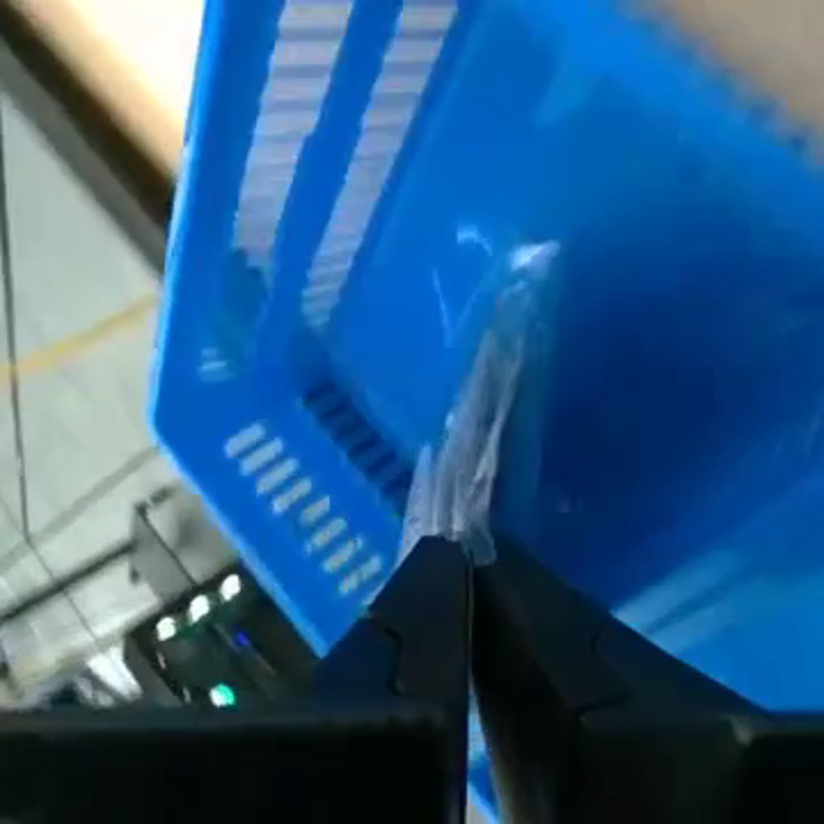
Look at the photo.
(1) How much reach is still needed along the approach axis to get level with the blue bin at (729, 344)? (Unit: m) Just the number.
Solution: 0.032
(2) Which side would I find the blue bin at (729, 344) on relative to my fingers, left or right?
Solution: right
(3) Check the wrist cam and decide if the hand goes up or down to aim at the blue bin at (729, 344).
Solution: up
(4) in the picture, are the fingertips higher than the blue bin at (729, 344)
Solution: no
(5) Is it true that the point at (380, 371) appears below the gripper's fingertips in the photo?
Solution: no
